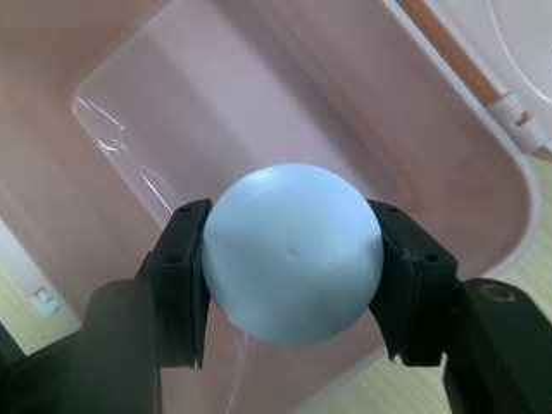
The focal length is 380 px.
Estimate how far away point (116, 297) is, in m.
0.068
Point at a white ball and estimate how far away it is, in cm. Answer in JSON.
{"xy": [294, 245], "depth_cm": 8.3}
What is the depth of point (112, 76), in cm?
25.6
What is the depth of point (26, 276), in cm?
13.8
